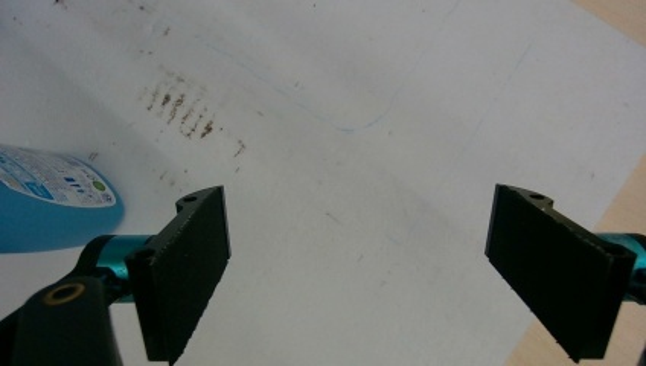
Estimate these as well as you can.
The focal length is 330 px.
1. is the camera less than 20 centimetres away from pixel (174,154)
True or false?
false
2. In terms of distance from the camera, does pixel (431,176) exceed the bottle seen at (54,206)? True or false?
true
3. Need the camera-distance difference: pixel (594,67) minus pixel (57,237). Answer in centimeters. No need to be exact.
My estimate is 6 centimetres.
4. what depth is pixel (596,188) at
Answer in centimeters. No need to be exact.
Looks like 27 centimetres.
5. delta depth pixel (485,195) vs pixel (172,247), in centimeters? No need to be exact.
20 centimetres farther.
